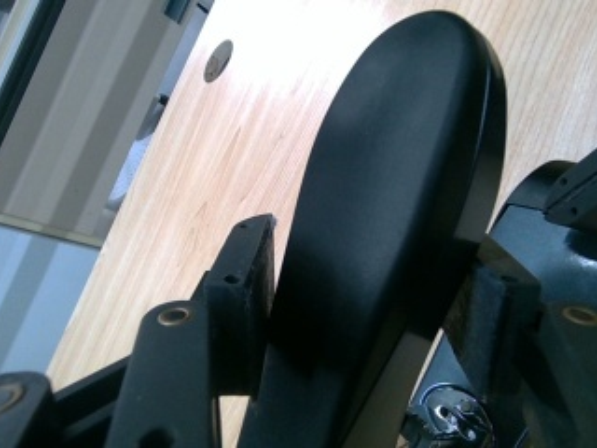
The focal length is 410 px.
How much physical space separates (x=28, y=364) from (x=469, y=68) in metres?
1.649

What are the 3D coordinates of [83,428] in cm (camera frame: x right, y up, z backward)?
(-3.2, -3.0, -6.0)

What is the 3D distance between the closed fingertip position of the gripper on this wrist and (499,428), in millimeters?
87

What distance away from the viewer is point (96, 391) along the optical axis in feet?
0.214

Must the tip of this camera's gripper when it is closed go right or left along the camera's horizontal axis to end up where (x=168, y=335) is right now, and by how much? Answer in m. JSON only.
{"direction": "left", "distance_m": 0.033}

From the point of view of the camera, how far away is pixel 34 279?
128.8 centimetres

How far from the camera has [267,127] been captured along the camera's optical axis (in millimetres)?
322

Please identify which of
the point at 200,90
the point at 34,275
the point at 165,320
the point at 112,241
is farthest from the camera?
the point at 34,275

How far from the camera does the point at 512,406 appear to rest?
0.440ft

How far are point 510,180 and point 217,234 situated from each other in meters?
0.221

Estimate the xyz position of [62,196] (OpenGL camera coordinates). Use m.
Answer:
(-0.767, 0.088, -1.334)

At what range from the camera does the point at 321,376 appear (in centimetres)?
7.5

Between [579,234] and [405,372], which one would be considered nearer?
[405,372]

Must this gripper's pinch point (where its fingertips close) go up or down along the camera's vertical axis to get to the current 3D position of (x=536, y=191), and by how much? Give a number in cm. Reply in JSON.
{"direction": "up", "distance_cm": 2.0}

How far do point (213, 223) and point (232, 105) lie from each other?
11.6cm

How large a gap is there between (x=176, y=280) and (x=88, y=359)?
16.8 centimetres

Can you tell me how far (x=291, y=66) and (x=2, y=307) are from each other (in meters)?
1.346

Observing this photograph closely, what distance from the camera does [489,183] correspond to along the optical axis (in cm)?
7.0

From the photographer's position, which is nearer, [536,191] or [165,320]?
[165,320]

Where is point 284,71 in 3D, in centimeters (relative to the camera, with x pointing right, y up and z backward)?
(-1.1, 12.4, -33.0)

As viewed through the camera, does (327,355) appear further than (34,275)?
No

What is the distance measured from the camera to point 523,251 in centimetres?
14.7

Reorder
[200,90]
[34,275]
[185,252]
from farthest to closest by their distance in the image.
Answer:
[34,275]
[200,90]
[185,252]

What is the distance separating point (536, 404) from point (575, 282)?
0.088m

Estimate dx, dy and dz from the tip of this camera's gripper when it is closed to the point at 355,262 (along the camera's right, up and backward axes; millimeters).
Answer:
(-3, 1, 42)

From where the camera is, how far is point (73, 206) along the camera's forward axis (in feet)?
4.477

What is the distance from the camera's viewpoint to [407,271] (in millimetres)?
66
